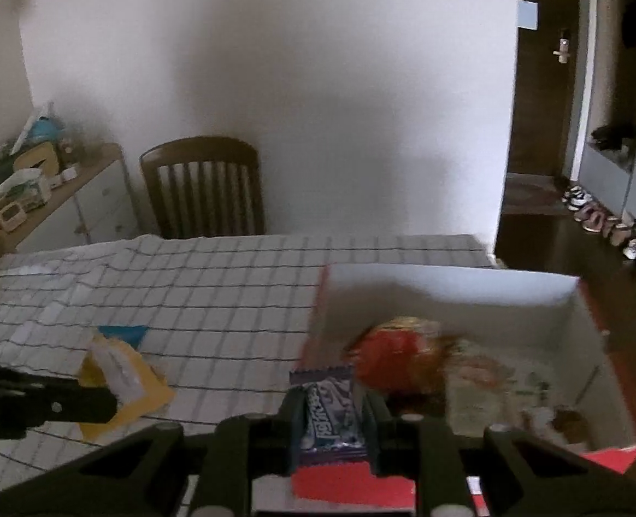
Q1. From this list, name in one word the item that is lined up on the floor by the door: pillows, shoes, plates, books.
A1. Shoes

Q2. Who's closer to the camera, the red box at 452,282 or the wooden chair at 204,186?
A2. red box

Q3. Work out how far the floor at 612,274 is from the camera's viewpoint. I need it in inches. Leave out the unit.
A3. 68.5

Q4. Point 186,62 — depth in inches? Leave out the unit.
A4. 43.2

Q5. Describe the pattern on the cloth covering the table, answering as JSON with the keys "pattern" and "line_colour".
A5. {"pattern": "grid", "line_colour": "dark"}

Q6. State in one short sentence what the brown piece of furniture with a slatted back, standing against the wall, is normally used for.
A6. It is normally used for sitting on.

